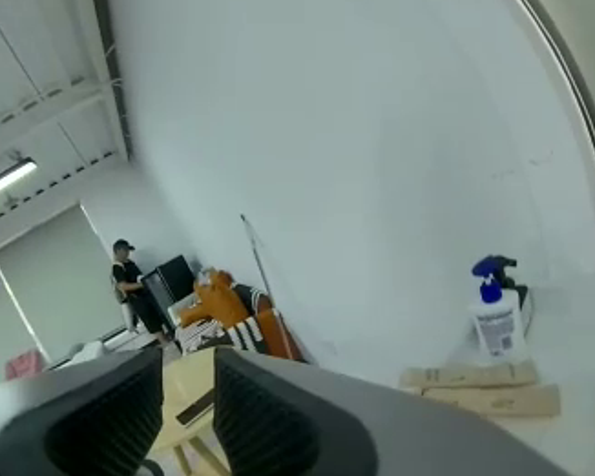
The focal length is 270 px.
Query: The spot at x=19, y=126 to the spot at x=15, y=272, how far in feet? Return JSON.
Result: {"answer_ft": 9.3}
Query: Report the depth value at the spot at x=50, y=292. Answer in feet. Return JSON.
Result: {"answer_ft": 9.7}
Query: From where this photo was taken, how far away is the spot at x=46, y=327 in feet? Return JSON.
Result: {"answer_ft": 9.4}
Query: closest to cam between the spot at x=19, y=126 and the spot at x=294, y=48? Return JSON.
Result: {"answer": "spot at x=294, y=48"}
Query: Determine whether the spot at x=219, y=279 is located at a distance greater than 20 feet from the camera. Return JSON.
Result: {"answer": false}
Query: Checking: how far is the spot at x=417, y=186 from my camera right now in feet? Return JSON.
Result: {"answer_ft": 1.9}
